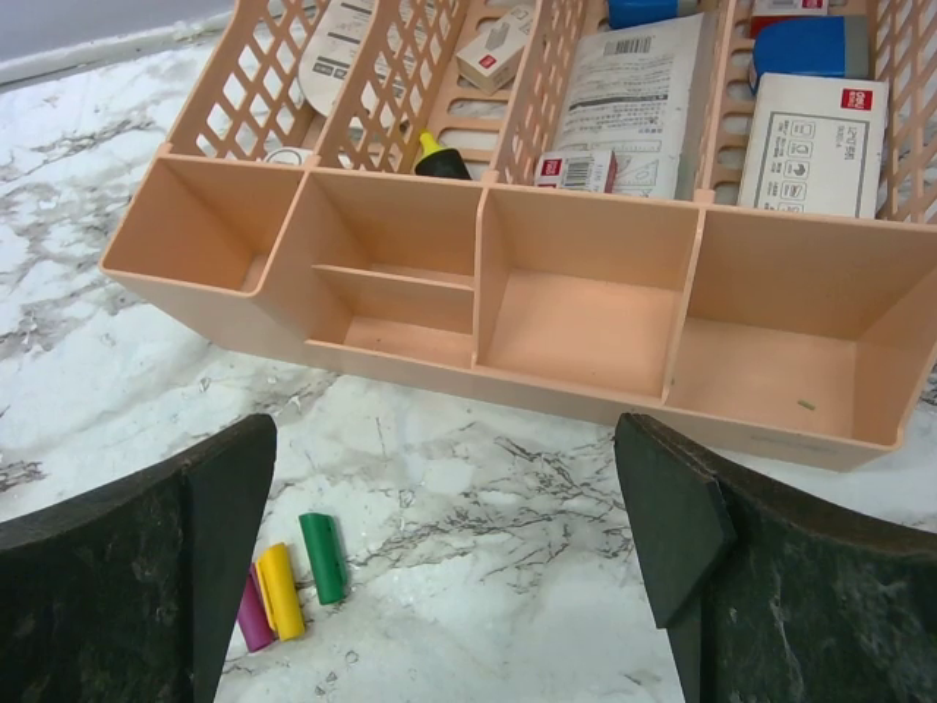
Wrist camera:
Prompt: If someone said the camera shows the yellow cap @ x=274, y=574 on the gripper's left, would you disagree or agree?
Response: Agree.

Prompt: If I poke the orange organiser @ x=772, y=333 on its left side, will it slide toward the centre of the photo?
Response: No.

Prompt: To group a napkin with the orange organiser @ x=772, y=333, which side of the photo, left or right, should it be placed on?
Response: Right.

